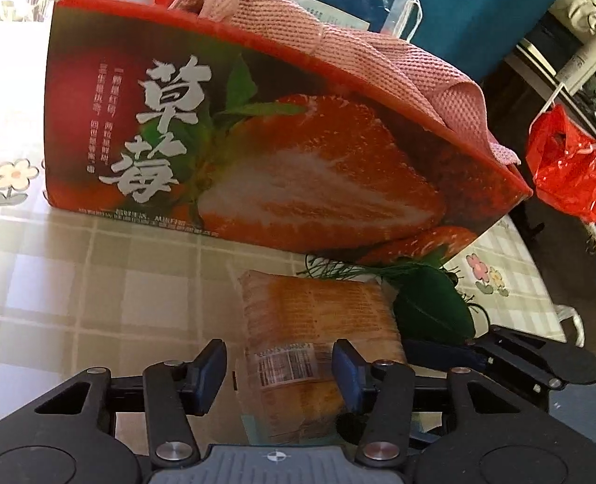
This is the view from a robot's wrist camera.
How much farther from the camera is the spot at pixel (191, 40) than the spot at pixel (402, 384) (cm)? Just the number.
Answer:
2.7
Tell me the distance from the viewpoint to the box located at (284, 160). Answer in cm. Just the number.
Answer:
17.1
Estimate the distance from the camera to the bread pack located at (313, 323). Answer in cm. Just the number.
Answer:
16.2
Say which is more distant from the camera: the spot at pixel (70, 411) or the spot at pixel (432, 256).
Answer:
spot at pixel (432, 256)
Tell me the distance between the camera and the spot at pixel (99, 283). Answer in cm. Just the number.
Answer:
16.3
